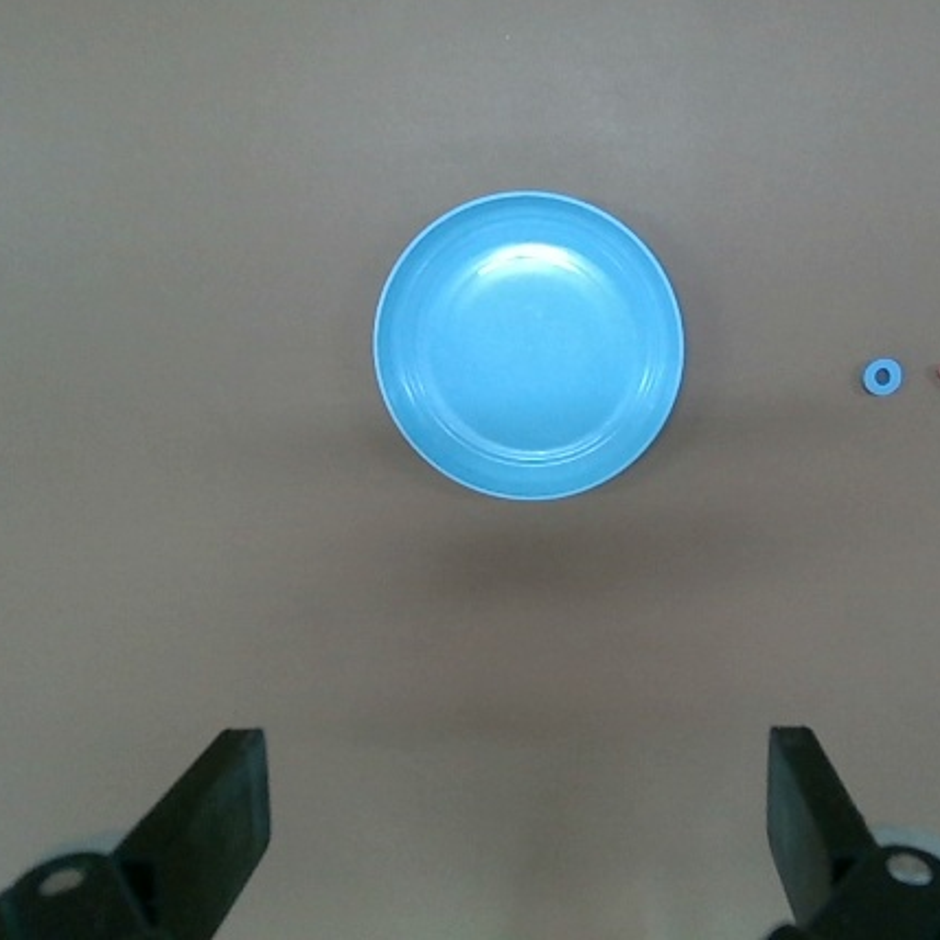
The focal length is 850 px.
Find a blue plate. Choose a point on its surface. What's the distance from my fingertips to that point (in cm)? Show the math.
Where the fingertips would meet: at (520, 744), depth ≈ 16.4 cm
Blue plate: at (526, 331), depth ≈ 55.7 cm
Ahead = object depth − fingertip depth = 55.7 − 16.4 = 39.3 cm
Right of the fingertips ≈ -2.1 cm
Down from the fingertips ≈ -12.2 cm
Distance = √(ahead² + right² + down²) = √(39.3² + (-2.1)² + (-12.2)²) = 41.2 cm
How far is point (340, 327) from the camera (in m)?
0.562
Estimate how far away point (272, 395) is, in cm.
57.1
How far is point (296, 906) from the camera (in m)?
0.652
